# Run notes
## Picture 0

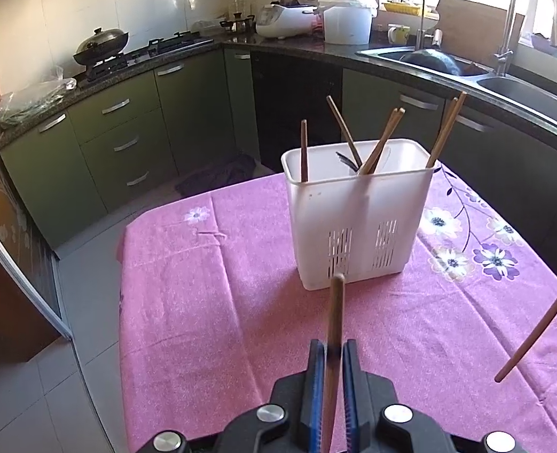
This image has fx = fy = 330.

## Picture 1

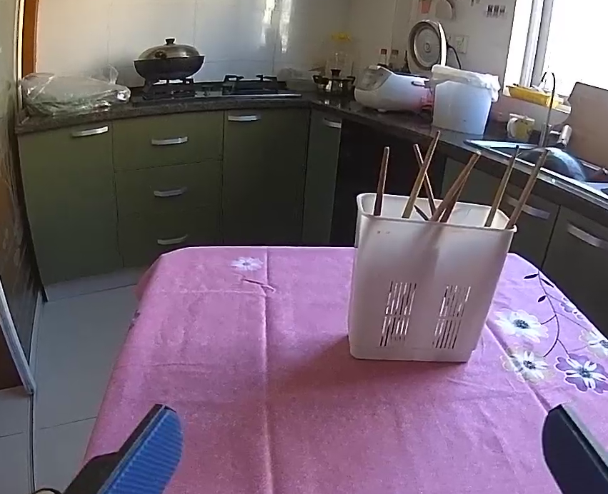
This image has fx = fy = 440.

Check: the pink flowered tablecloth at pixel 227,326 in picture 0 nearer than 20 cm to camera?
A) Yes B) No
B

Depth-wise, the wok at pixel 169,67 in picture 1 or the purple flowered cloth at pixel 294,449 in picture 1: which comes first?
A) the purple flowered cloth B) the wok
A

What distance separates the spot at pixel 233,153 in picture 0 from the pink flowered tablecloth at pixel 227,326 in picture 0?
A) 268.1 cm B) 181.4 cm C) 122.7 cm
B

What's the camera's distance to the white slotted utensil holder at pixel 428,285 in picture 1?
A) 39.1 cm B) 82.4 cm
A

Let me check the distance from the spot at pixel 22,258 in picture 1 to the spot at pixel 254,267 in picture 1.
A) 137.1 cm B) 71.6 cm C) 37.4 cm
A

